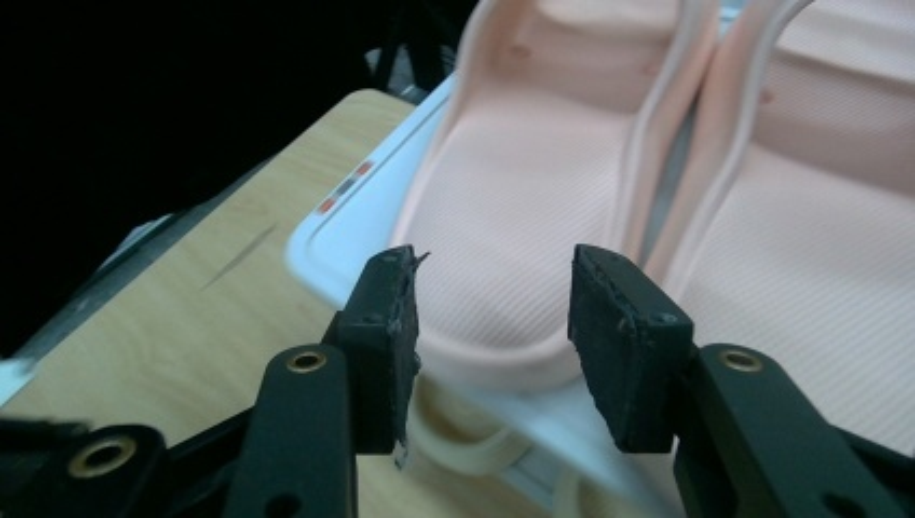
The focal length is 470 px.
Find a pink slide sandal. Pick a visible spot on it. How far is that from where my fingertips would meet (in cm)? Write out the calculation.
Where the fingertips would meet: at (493, 286), depth ≈ 11.2 cm
Pink slide sandal: at (579, 70), depth ≈ 23.5 cm
Ahead = object depth - fingertip depth = 23.5 - 11.2 = 12.3 cm
Right of the fingertips ≈ 5.3 cm
Down from the fingertips ≈ -10.1 cm
Total distance = √(ahead² + right² + down²) = √(12.3² + 5.3² + (-10.1)²) = 16.8 cm
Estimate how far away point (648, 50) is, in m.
0.226
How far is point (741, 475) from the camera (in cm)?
5.5
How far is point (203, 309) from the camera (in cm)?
40.8
